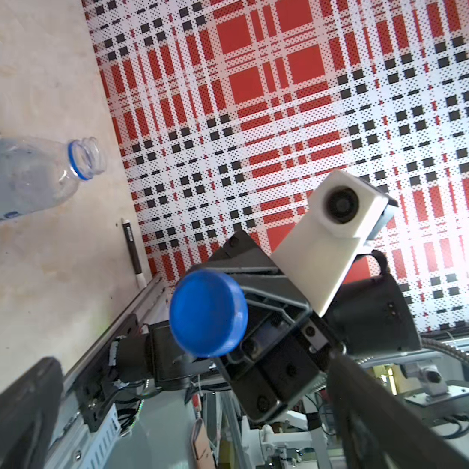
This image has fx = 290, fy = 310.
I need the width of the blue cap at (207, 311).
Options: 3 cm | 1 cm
3 cm
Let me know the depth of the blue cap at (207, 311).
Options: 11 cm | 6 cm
11 cm
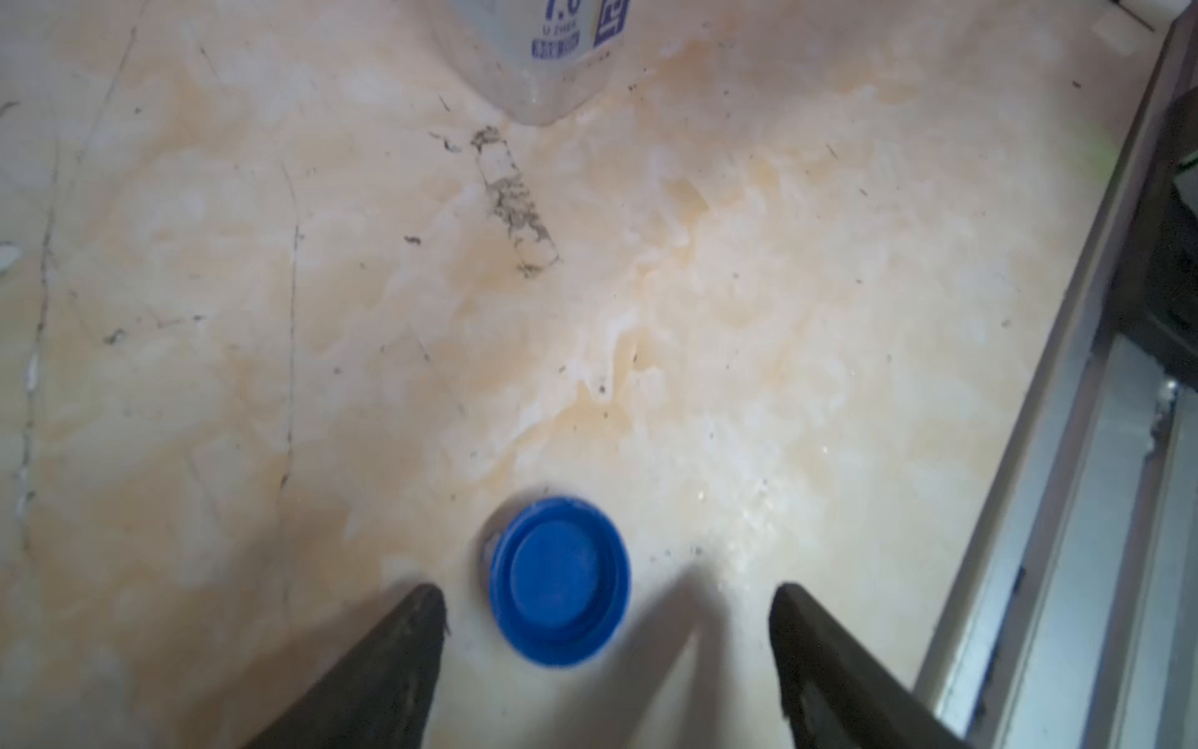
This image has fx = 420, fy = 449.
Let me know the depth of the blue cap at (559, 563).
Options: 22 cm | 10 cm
10 cm
